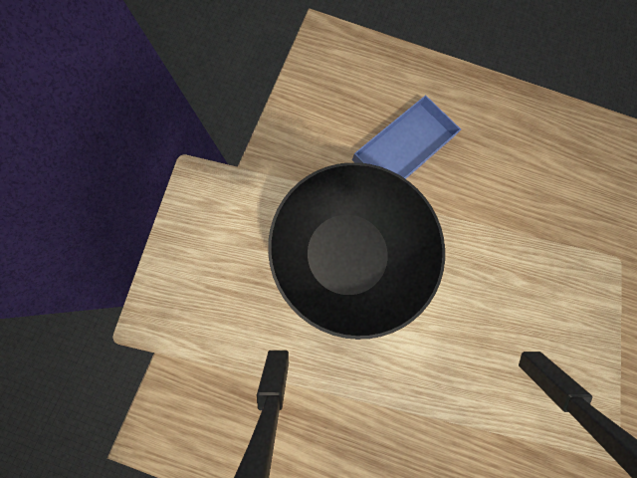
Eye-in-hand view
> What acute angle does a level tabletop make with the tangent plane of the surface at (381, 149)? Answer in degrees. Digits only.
0
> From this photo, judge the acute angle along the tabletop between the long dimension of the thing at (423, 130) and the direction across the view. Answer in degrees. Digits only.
41
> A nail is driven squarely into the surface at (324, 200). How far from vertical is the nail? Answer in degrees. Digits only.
52
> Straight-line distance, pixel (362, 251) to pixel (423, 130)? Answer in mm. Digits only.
175
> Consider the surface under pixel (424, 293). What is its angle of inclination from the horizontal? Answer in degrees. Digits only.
79
